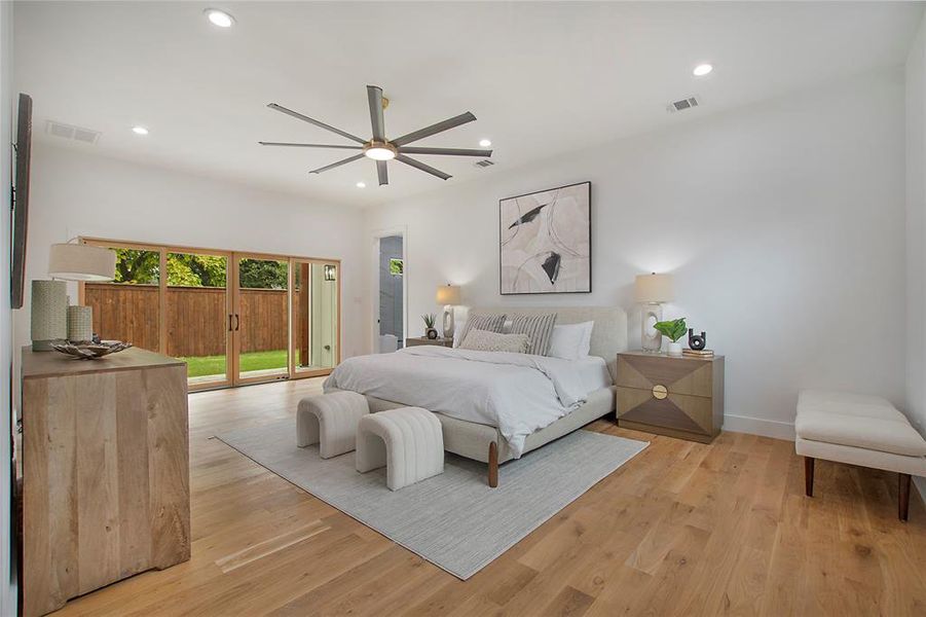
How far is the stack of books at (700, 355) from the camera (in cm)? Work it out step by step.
Opposite edges: (681, 353), (715, 355)
Real size ≈ 29.6 cm
Size in the image = √((715 − 681)² + (355 − 353)²) = 34 px
Focal length ≈ 430 px
Depth = focal length × real size / size in the image = 430 × 29.6 / 34 = 374.4 cm
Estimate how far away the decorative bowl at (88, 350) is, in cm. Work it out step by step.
Opposite edges: (53, 348), (130, 347)
Real size ≈ 36.7 cm
Size in the image = √((130 − 53)² + (348 − 347)²) = 77 px
Depth = focal length × real size / size in the image = 430 × 36.7 / 77 = 204.9 cm
